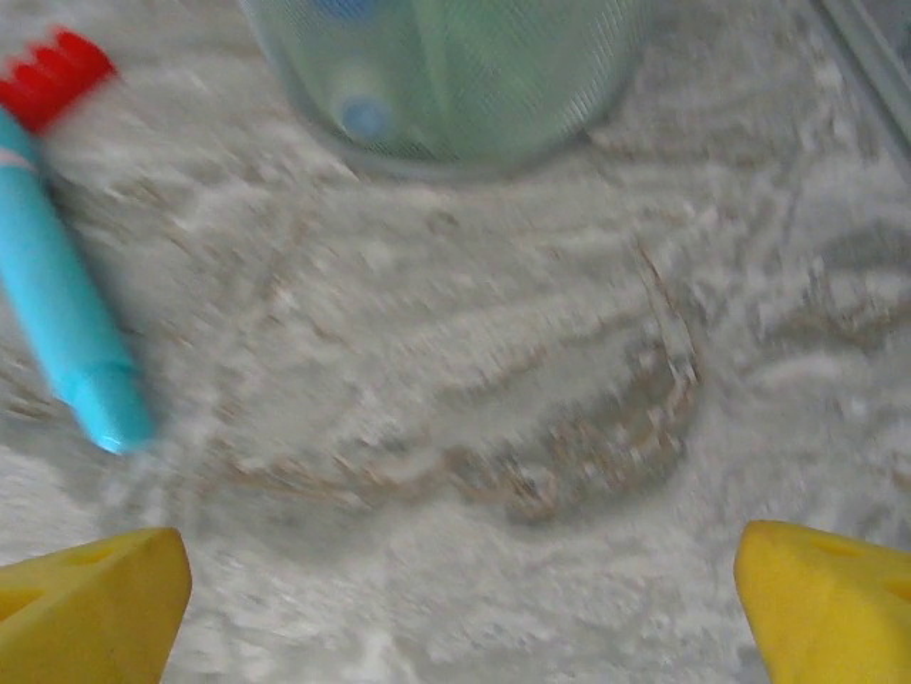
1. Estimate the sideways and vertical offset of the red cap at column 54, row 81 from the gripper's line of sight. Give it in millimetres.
Left 234 millimetres, up 72 millimetres
